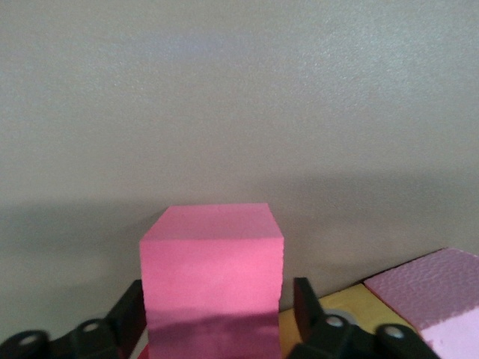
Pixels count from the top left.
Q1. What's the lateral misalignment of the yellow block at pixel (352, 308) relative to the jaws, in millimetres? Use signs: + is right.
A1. 72

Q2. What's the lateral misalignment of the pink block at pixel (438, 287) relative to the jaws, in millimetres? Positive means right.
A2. 111

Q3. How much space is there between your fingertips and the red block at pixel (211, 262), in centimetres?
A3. 5.1

